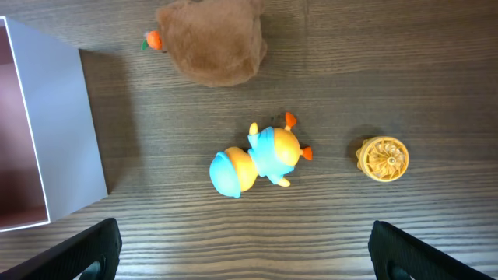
(1) If I stand where the camera is, which way do I move my hand to go from the brown plush toy located at (213, 43) to the yellow toy located at (383, 156), right or left?
Solution: right
(2) If the yellow toy located at (383, 156) is tapped gently on its left side as the camera sees it, so it shifts a bit, are the brown plush toy located at (213, 43) and the yellow toy located at (383, 156) further apart or closer together afterwards?
Solution: further apart
